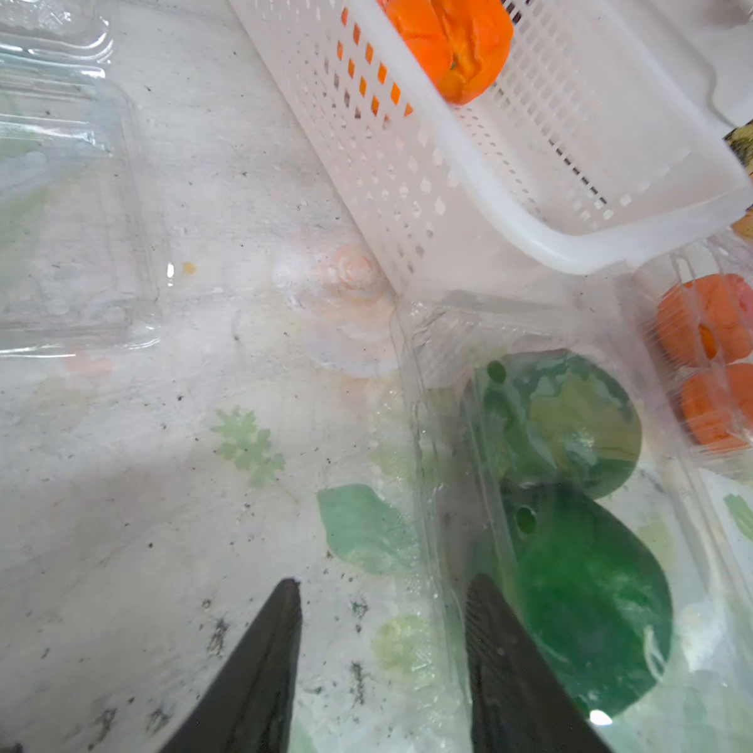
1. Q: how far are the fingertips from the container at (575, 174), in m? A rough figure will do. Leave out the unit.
0.35
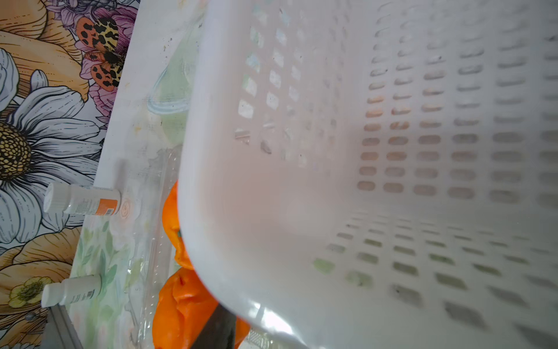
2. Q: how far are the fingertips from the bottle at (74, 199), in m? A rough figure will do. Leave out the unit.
0.35
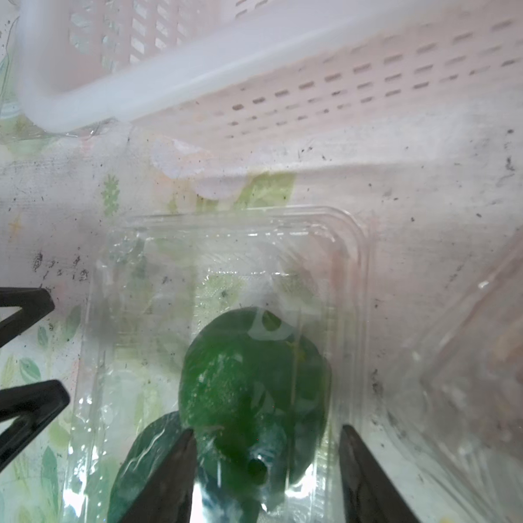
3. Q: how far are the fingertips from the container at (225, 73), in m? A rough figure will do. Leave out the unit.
0.11
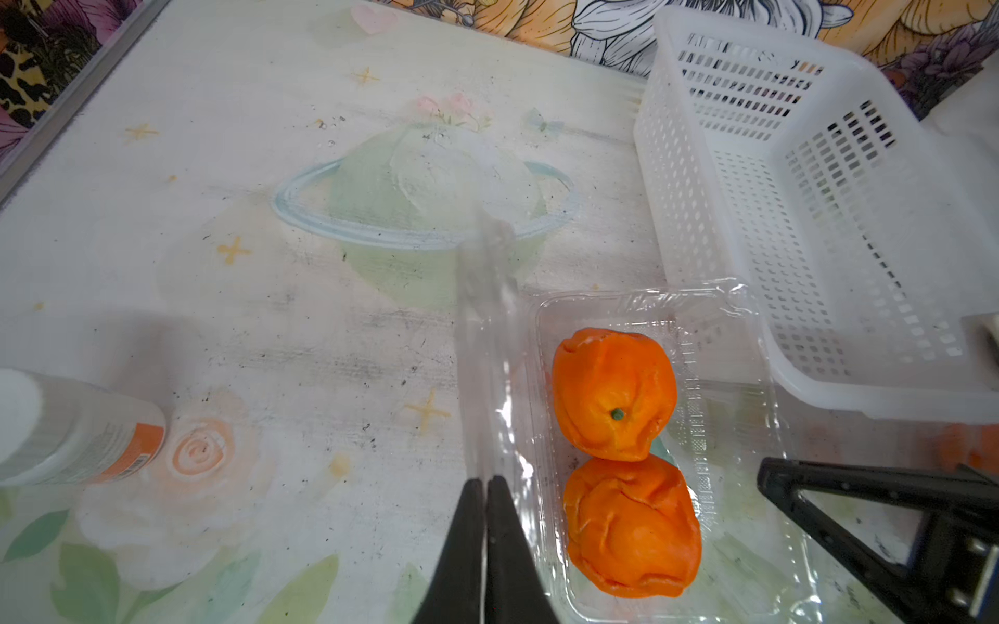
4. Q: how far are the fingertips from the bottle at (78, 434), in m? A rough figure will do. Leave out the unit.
0.18
